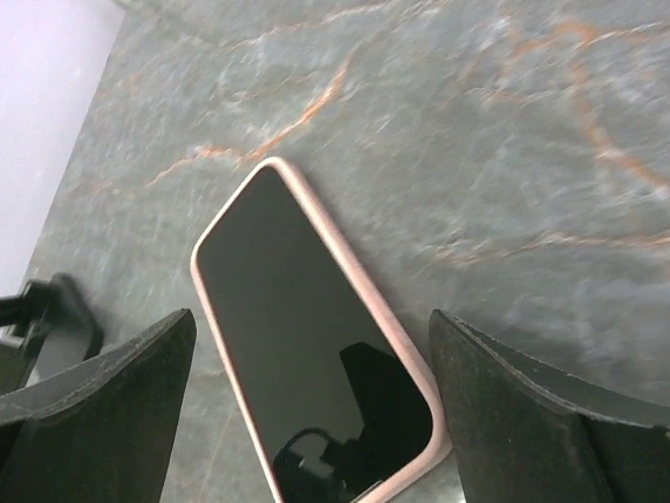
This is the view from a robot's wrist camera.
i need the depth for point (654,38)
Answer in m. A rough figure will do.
approx. 0.13 metres
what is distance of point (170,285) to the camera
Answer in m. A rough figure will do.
approx. 0.27 metres
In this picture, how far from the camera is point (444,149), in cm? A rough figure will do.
approx. 17 centimetres
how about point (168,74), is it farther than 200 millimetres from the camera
yes
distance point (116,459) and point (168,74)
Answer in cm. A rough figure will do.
approx. 32 centimetres
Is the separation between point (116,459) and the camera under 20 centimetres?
yes
